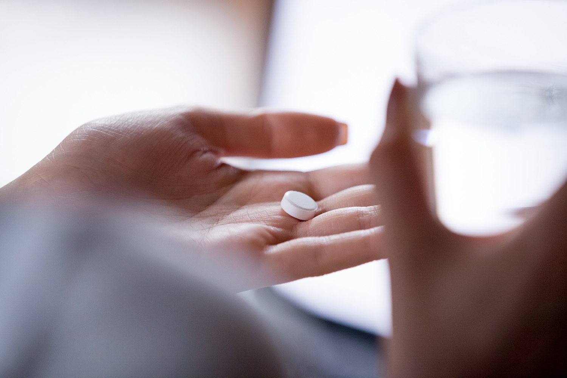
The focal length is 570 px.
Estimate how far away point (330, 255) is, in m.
0.151
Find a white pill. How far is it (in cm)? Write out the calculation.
Position in the image: (299, 205)
Edge pixels: (283, 197), (315, 213)
Size in pixels = √((315 − 283)² + (213 − 197)²) = 36 px
Physical size ≈ 1.1 cm
Distance = focal length × physical size / size in pixels = 570 × 1.1 / 36 = 17.4 cm
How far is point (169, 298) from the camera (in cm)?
18.6
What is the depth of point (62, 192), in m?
0.179
